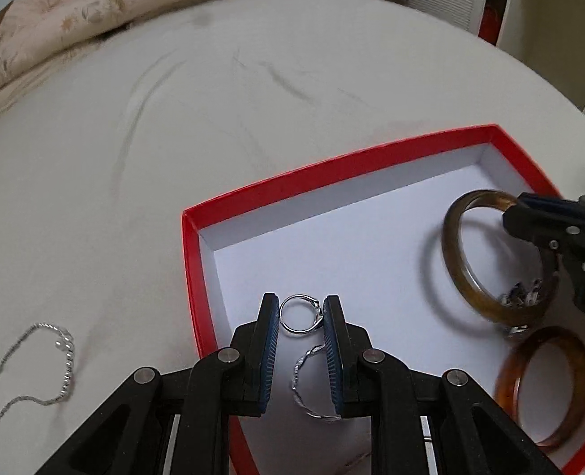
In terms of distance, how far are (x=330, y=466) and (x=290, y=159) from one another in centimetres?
18.4

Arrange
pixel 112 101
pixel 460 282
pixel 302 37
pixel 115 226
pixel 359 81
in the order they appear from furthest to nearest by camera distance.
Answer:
pixel 302 37, pixel 112 101, pixel 359 81, pixel 115 226, pixel 460 282

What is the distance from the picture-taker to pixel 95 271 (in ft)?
0.49

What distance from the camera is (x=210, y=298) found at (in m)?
0.12

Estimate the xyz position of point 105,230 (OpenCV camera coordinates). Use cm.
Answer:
(-13.5, -0.4, 16.7)

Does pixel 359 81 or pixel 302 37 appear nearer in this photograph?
pixel 359 81

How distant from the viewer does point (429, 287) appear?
0.422 feet

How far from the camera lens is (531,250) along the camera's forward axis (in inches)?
4.78

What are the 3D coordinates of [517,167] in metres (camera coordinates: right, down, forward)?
(0.146, -0.045, 0.131)

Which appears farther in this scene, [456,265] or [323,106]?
[323,106]

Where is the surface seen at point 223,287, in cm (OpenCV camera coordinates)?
(-3.6, 2.6, 13.9)

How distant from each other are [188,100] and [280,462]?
0.31 m

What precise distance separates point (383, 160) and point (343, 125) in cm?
8.2

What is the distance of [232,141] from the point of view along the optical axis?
20.2cm

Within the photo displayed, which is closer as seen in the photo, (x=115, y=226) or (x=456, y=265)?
(x=456, y=265)

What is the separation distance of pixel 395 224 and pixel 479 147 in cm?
8.9

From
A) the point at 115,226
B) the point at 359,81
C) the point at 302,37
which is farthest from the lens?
the point at 302,37

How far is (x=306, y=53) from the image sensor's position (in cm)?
29.3

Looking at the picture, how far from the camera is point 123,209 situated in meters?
0.17

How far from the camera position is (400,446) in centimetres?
4.1

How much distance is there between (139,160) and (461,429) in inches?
10.09

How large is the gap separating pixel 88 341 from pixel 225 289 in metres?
0.10

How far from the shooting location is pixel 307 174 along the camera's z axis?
13.0 centimetres
